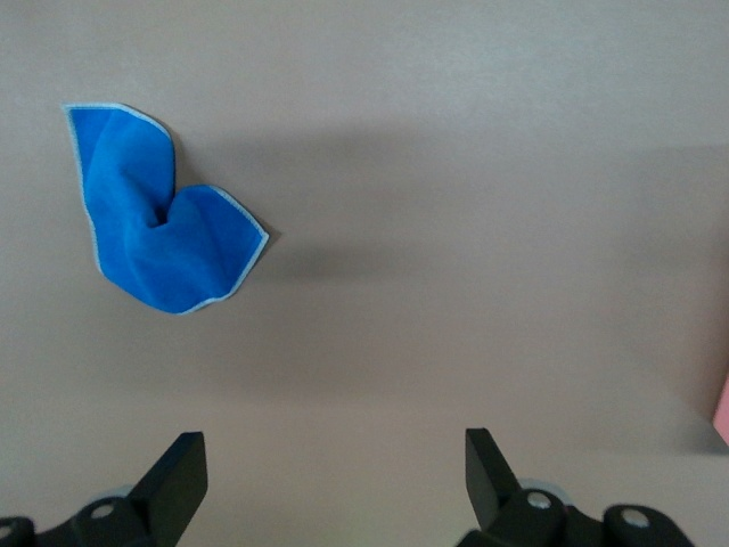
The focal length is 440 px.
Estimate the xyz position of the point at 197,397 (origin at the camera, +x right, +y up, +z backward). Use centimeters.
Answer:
(-20.9, -15.0, -54.0)

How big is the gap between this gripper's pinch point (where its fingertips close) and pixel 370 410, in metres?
0.368

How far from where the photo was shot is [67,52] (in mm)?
411

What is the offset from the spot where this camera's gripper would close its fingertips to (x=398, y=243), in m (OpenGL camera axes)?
(0.042, 0.092, -0.277)

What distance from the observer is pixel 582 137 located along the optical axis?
0.386 meters

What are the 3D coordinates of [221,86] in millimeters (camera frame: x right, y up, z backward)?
(-135, 175, -406)

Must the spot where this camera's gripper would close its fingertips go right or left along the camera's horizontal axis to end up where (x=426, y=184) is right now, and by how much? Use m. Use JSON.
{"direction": "right", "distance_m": 0.067}

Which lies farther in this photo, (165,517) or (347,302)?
(347,302)

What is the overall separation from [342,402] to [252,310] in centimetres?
15.1

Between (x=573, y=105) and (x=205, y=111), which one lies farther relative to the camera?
(x=205, y=111)

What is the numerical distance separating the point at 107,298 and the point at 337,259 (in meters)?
0.277

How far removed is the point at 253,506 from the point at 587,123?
0.606 meters

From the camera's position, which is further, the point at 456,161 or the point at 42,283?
the point at 42,283

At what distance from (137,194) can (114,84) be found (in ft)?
0.385

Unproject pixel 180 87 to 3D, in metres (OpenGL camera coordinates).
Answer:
(-0.175, 0.177, -0.411)

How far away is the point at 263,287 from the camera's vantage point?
0.476 metres

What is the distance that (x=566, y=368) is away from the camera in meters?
0.469

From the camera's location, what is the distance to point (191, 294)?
47.0 cm

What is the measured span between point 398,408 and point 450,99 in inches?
13.22

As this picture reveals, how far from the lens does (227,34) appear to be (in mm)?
389

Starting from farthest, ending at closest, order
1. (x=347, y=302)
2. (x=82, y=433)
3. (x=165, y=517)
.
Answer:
(x=82, y=433) > (x=347, y=302) > (x=165, y=517)

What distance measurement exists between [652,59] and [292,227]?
1.141 feet

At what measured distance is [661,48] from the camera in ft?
1.167

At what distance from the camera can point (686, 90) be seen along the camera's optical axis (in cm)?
36.5

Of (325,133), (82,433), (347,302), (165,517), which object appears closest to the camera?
(165,517)

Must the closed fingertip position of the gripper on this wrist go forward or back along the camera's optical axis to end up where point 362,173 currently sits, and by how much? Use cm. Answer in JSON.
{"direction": "forward", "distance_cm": 25.6}

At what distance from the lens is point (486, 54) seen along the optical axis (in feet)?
1.219
